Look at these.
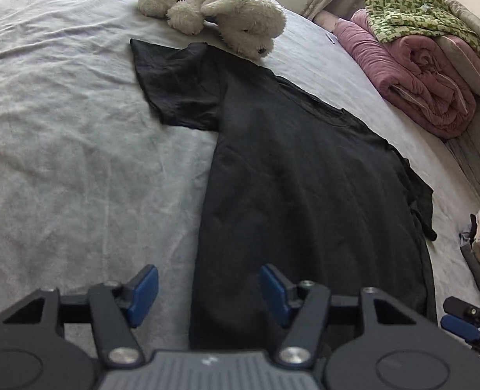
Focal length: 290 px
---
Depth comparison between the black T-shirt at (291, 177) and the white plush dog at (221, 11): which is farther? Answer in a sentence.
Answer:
It would be the white plush dog.
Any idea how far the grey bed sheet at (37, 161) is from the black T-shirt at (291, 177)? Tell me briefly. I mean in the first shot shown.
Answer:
Estimated: 23.3 cm.
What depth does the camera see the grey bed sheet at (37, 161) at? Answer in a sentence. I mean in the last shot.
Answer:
It's 17.0 cm away.
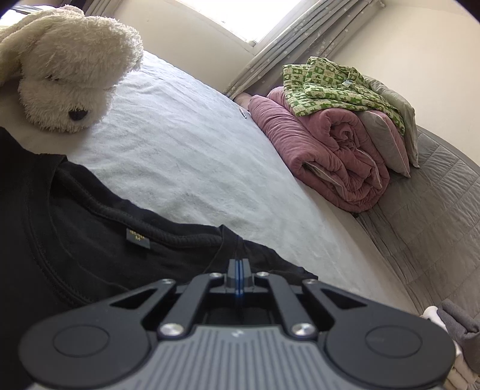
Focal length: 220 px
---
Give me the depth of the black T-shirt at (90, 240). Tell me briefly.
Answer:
Around 11.1 cm.
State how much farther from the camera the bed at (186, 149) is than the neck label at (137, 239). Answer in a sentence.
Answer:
It's 15.8 cm deeper.
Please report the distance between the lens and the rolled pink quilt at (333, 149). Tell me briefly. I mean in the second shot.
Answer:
About 67.4 cm from the camera.
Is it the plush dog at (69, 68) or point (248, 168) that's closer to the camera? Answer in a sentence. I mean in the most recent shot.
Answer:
I'd say the plush dog at (69, 68).
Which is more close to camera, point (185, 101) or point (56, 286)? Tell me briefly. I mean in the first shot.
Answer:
point (56, 286)
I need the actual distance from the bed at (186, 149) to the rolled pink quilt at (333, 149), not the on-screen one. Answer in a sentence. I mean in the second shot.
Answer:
The distance is about 55.7 cm.
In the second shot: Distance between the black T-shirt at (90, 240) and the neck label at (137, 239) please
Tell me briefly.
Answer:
About 3.2 cm apart.
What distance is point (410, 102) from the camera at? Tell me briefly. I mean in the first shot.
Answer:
Around 88.6 cm.
